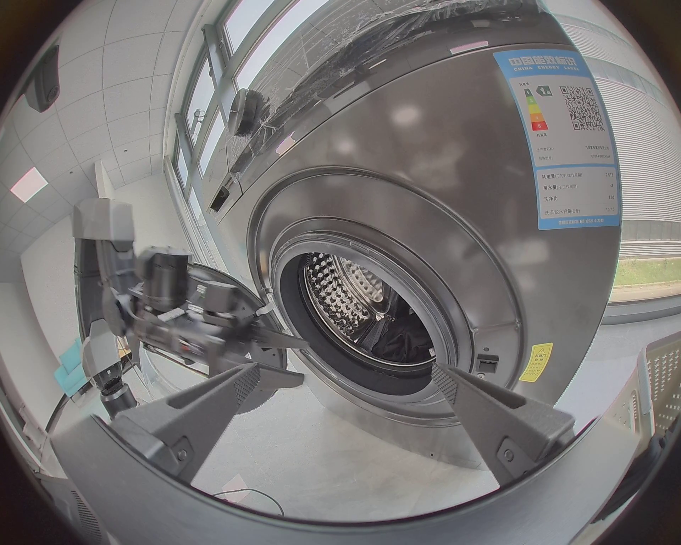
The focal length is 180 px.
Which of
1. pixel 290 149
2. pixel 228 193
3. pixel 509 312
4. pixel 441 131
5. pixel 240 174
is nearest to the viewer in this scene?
pixel 441 131

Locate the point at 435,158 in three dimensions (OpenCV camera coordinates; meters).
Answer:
(0.058, -0.071, 0.097)

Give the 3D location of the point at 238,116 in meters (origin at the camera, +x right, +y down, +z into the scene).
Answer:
(-0.116, -0.177, 0.152)

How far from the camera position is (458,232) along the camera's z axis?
0.371 ft

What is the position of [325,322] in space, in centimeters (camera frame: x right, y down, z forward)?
(-3.9, 11.9, 42.7)

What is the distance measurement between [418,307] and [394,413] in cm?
27.9

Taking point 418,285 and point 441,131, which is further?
point 418,285

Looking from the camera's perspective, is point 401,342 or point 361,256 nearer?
point 361,256

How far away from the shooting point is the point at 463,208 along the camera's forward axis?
0.102 m

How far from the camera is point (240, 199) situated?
252mm

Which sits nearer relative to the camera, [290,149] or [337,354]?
[290,149]

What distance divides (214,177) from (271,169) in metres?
0.184

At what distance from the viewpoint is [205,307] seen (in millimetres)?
171

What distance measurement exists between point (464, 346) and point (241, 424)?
0.916m

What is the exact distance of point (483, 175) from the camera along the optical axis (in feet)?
0.278

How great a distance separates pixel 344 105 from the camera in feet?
0.348

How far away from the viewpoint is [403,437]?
33.3 cm

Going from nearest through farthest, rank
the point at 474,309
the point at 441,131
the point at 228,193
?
the point at 441,131, the point at 474,309, the point at 228,193

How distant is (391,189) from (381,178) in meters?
0.010

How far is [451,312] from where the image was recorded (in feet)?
0.493

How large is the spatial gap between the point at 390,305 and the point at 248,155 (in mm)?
530

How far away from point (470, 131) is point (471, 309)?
133 millimetres

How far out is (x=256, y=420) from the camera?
606 mm
